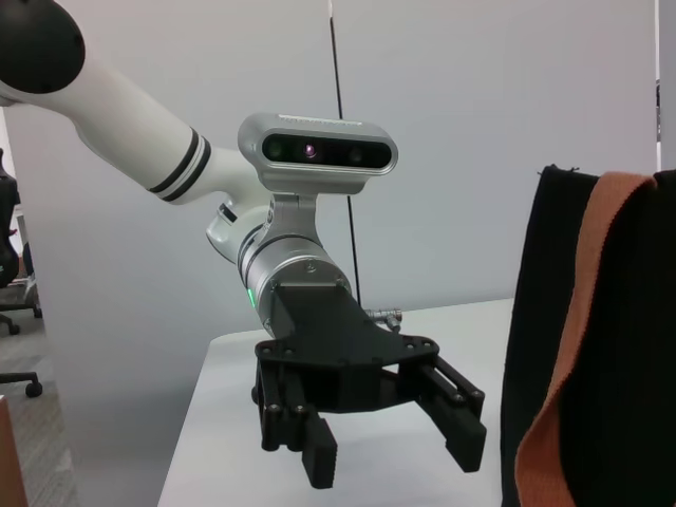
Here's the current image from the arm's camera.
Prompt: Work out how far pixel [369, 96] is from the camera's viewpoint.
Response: The depth is 79.3 centimeters.

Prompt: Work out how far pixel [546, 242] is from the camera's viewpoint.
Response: The depth is 26.2 centimeters.

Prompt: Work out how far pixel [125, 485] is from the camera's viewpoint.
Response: The depth is 87.0 centimeters.

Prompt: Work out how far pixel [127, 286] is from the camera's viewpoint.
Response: The depth is 82.4 centimeters.

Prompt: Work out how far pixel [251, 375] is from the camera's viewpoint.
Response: The depth is 69.8 centimeters.

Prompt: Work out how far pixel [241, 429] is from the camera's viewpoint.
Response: The depth is 58.0 centimeters.

